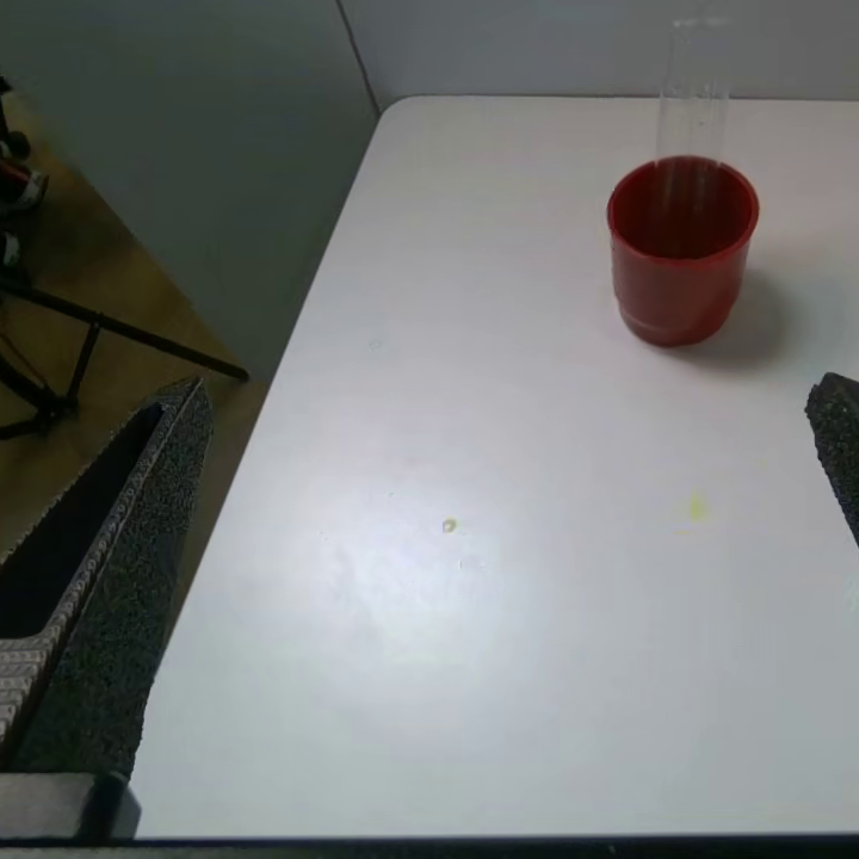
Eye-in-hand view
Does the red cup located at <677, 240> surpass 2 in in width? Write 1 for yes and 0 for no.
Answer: 1
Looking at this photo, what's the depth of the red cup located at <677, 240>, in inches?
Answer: 19.3 in.
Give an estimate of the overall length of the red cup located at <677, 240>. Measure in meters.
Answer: 0.109 m.
